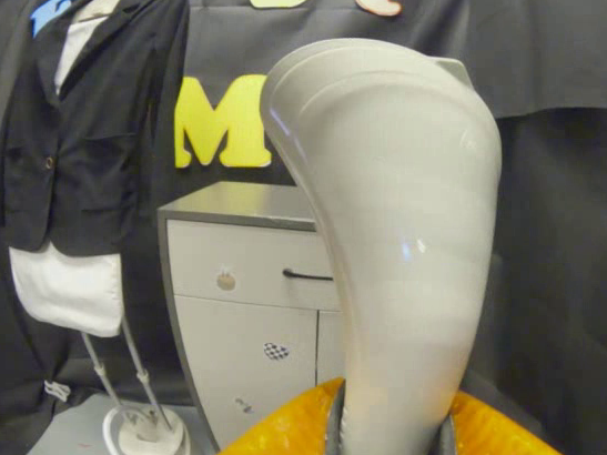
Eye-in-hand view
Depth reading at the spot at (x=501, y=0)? 71.6 centimetres
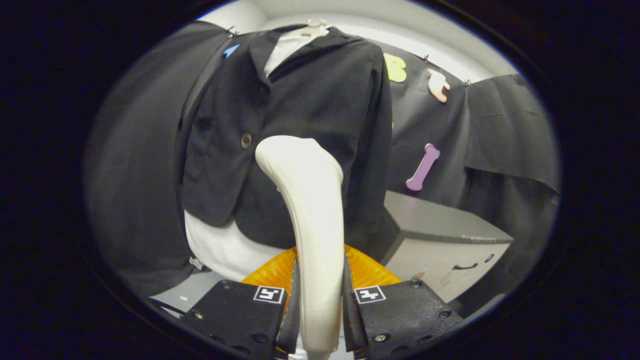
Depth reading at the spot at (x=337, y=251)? 10.8 centimetres
